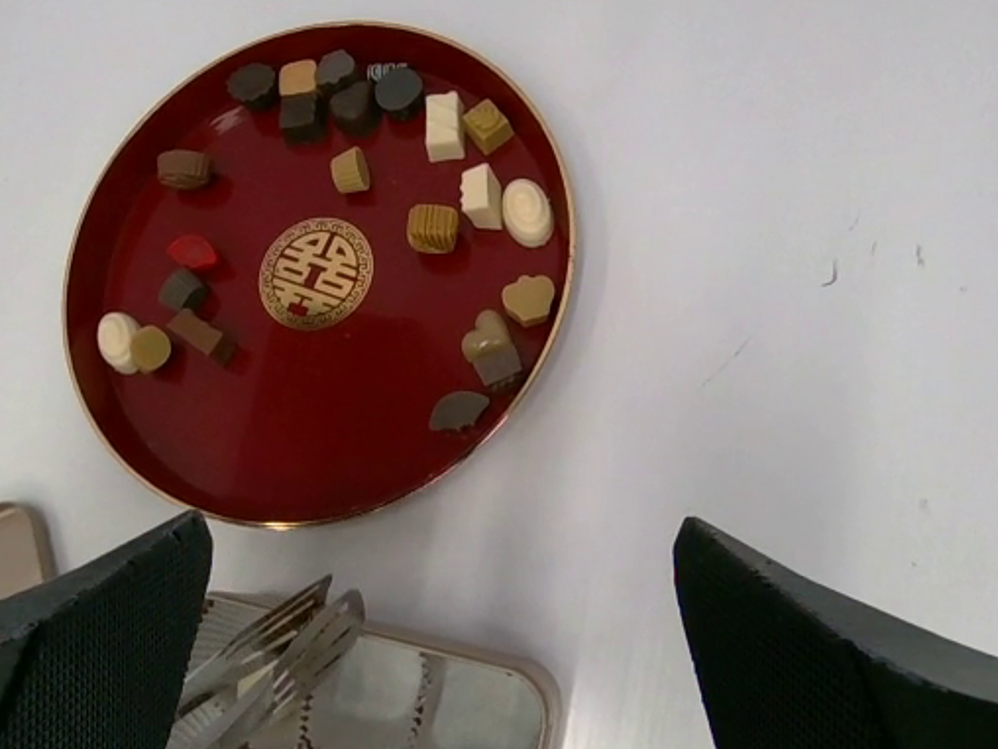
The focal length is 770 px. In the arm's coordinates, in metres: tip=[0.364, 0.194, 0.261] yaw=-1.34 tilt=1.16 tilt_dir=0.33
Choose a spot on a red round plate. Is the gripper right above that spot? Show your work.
Red round plate: pixel (307, 431)
Spot straight below the gripper: (562, 606)
Offset right in the image ~ -0.134 m
Offset up in the image ~ 0.094 m
Image right, in the arm's axes = (cos(yaw), sin(yaw)) = (cos(-1.34), sin(-1.34)) = (0.229, -0.973)
Image up, in the arm's axes = (-sin(yaw), cos(yaw)) = (0.973, 0.229)
Move = offset right * image right + offset up * image up = -0.134 * (0.229, -0.973) + 0.094 * (0.973, 0.229) = (0.061, 0.152) m
Target = tip + move = (0.364, 0.194) + (0.061, 0.152) = (0.425, 0.346) m
Distance to move = sqrt(0.061**2 + 0.152**2) = 0.164 m
Lined up (within 0.02 m)? 0.164 >= 0.02, so no
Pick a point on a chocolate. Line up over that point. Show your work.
Chocolate: pixel (399, 89)
Spot straight below the gripper: (562, 606)
Offset right in the image ~ -0.083 m
Offset up in the image ~ 0.297 m
Image right, in the arm's axes = (cos(yaw), sin(yaw)) = (cos(-1.34), sin(-1.34)) = (0.229, -0.973)
Image up, in the arm's axes = (-sin(yaw), cos(yaw)) = (0.973, 0.229)
Move = offset right * image right + offset up * image up = -0.083 * (0.229, -0.973) + 0.297 * (0.973, 0.229) = (0.270, 0.149) m
Target = tip + move = (0.364, 0.194) + (0.270, 0.149) = (0.634, 0.343) m
Distance to move = sqrt(0.270**2 + 0.149**2) = 0.308 m
Already lined up (within 0.02 m)? 0.308 >= 0.02, so no
